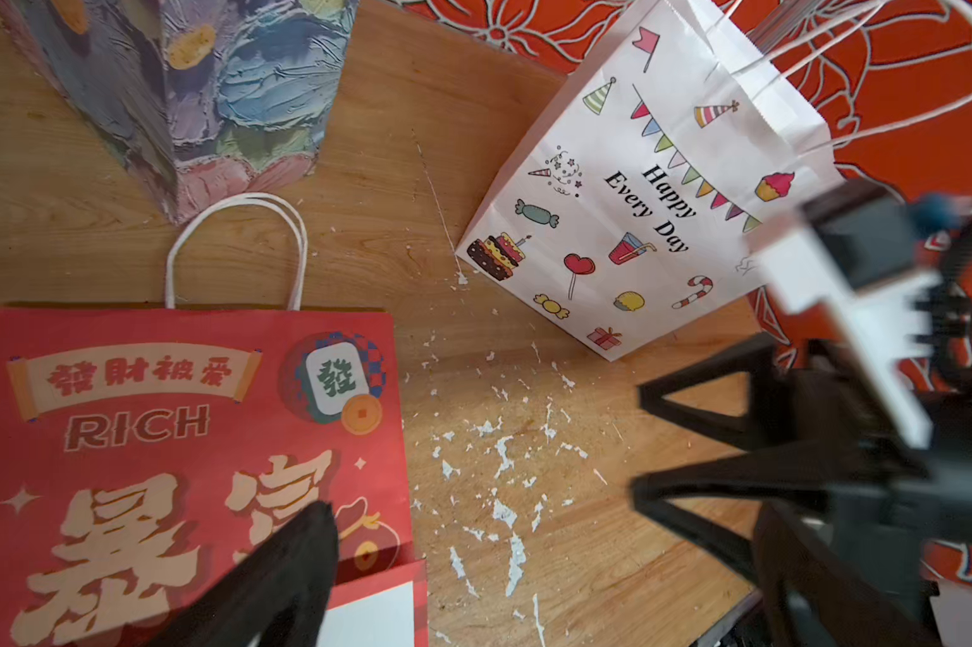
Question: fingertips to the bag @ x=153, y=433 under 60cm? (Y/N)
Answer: Y.

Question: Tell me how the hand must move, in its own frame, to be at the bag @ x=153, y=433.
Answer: 22.1cm to the left / 9.4cm down / 11.6cm forward.

